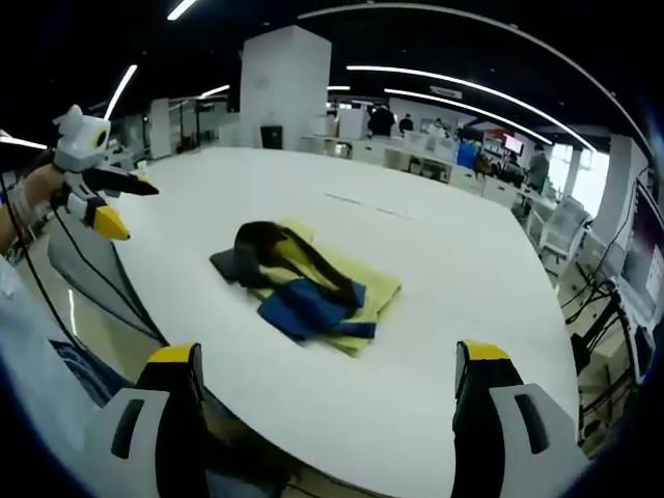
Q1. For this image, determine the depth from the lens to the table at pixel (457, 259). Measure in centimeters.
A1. 41.8

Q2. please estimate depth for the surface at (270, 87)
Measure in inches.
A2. 98.3

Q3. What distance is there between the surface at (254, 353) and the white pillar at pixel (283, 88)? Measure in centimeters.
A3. 336.3

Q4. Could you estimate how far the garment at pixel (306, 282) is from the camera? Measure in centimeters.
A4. 29.3

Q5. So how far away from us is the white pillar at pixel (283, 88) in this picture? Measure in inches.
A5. 98.1

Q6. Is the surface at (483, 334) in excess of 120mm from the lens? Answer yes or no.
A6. yes

